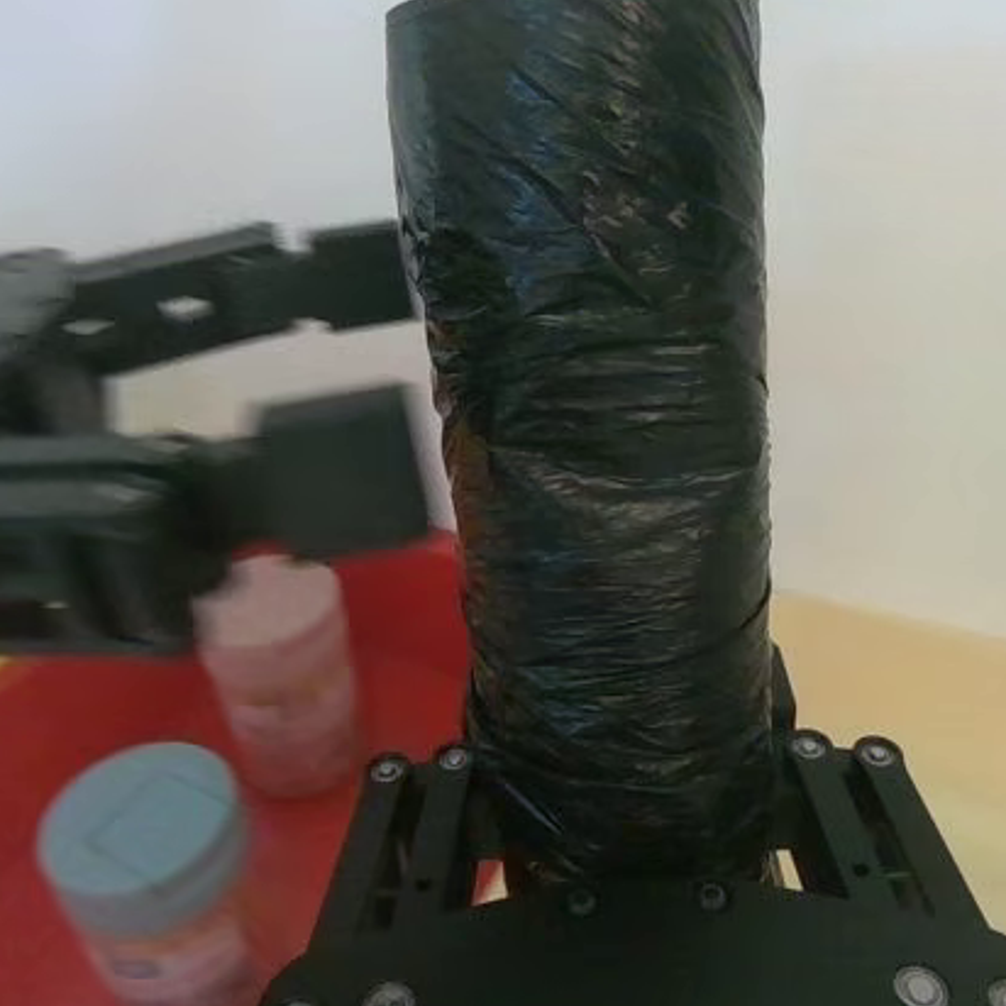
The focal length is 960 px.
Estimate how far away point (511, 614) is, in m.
0.12
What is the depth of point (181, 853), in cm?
24.7
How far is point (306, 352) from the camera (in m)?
0.39
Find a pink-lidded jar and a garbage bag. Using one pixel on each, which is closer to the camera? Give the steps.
Pink-lidded jar: pixel (272, 631), depth ≈ 32.1 cm
Garbage bag: pixel (575, 111), depth ≈ 9.4 cm
Compare the depths: 9.4 < 32.1
Closer to the camera: garbage bag
